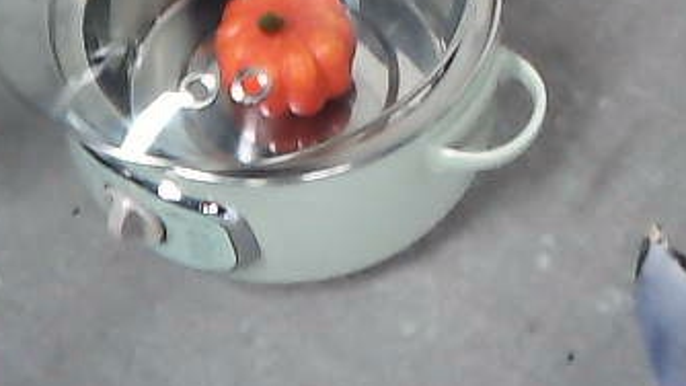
The distance from the gripper fingertips to the pot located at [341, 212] is what? Approx. 31.6 centimetres
Q: lateral offset of the orange-red pumpkin from the end effector's fingertips. Left 1.6 centimetres
What distance along the pointing axis separates the jaws from the orange-red pumpkin? Approx. 35.2 centimetres
